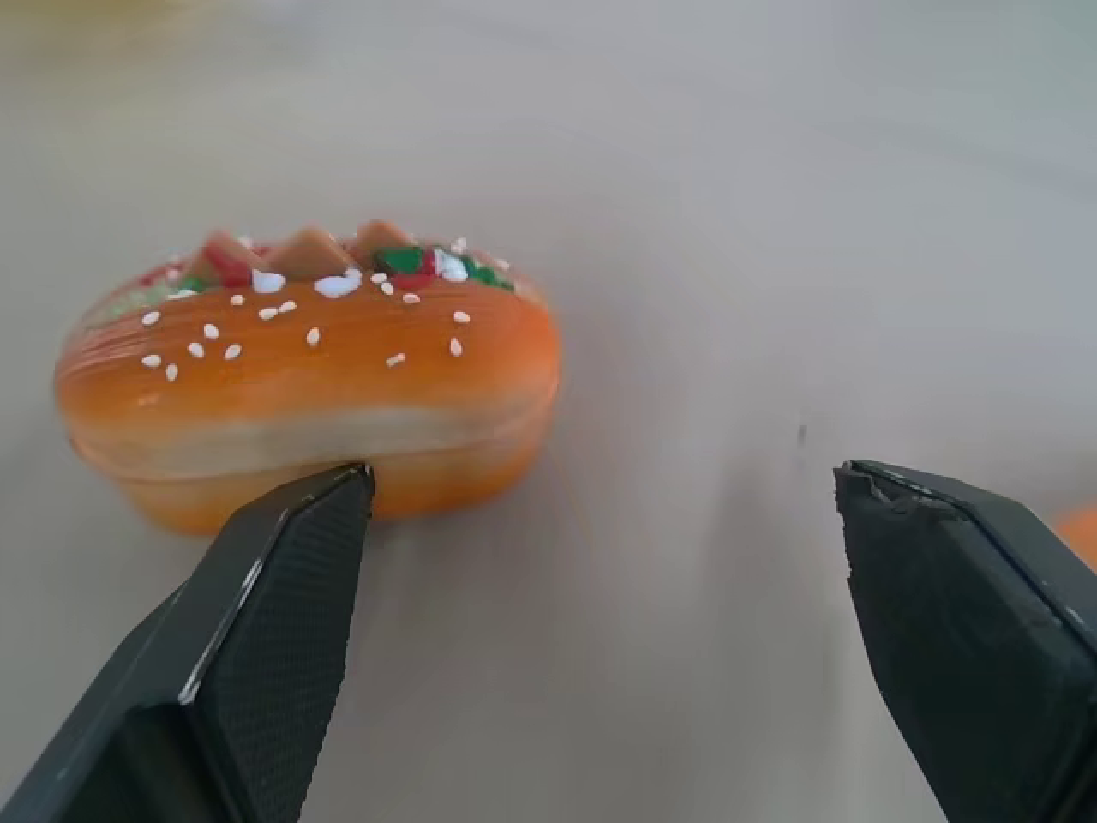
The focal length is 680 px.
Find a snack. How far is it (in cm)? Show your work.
Location: (307, 384)
Opposite edges: (55, 398), (559, 352)
Size in the image = sqrt((559 - 55)^2 + (398 - 352)^2) = 506 px
Real size: about 7.6 cm
Distance from the camera = focal length * real size / size in the image = 680 * 7.6 / 506 = 10.2 cm
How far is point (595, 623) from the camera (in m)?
0.11
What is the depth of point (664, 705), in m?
0.10
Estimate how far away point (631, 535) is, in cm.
12.1
